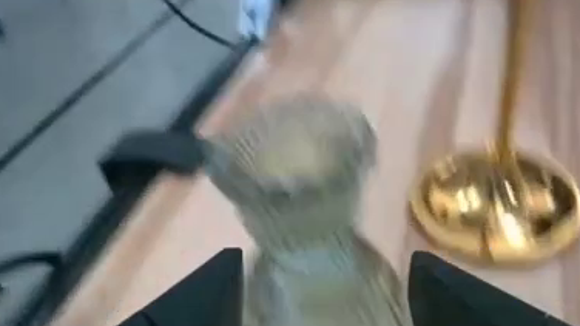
Give me the depth of the surface at <253, 6>.
Answer: Somewhere near 36.3 centimeters.
21 centimeters — is the surface at <434, 261> closer than that to the camera? Reply YES or NO.
Answer: YES
Compute the depth of the surface at <542, 54> in camera coordinates.
Answer: The camera is 27.0 centimeters from the surface at <542, 54>.
Estimate the distance between the camera and the surface at <528, 119>.
Answer: It's about 23.0 centimeters away.
I'm trying to figure out if the surface at <113, 206> or the surface at <515, 167> is closer to the camera. Which?
Answer: That would be the surface at <515, 167>.
What distance is the surface at <188, 170> from the camera at?
Answer: 24.0 centimeters from the camera.
Report the point-to-point distance between the surface at <434, 261> and the surface at <188, 170>.
Answer: The distance is about 16.4 centimeters.
